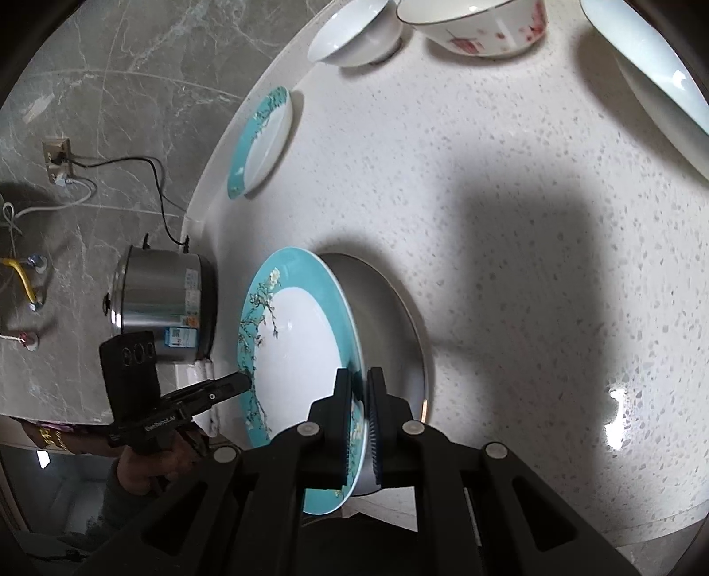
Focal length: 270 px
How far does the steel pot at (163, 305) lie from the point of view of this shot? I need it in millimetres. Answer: That's 405 mm.
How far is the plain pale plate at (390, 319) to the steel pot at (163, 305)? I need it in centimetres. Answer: About 43.2 cm apart.
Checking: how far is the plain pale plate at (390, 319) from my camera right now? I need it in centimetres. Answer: 18.0 cm or so.
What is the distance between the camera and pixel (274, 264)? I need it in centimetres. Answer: Approximately 18.5 cm.
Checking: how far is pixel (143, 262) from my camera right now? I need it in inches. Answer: Looks like 15.1 in.
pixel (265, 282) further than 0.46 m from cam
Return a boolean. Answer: false
